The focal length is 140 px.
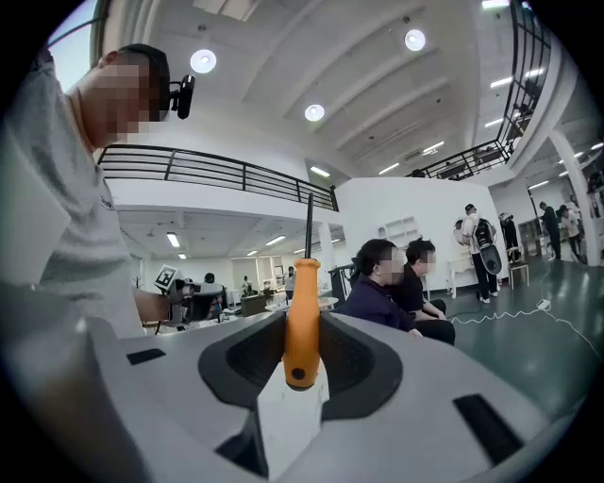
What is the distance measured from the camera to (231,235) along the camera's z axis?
423.8 centimetres

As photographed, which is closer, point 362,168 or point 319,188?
point 319,188

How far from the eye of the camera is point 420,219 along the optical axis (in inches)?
105.60

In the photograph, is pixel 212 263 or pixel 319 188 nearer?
pixel 319 188

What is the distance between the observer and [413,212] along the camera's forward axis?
279.2 cm

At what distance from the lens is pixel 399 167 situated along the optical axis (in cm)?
638.9

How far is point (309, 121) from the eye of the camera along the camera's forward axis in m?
4.283

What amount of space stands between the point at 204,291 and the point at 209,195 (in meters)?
2.446

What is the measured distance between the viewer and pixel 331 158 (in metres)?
5.291

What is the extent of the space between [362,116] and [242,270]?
896.0 cm

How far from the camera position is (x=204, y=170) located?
7.796 feet

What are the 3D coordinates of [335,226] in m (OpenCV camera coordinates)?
(1.020, -0.488, 4.485)

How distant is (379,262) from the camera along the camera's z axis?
0.697 metres

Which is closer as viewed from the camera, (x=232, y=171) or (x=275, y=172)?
(x=232, y=171)

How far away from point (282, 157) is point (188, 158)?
2507 mm

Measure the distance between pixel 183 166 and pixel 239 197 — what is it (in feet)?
4.393

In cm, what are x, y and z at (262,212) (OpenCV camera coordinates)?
(-81.9, -58.8, 275.4)

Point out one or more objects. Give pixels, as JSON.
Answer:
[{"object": "screwdriver", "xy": [302, 322]}]
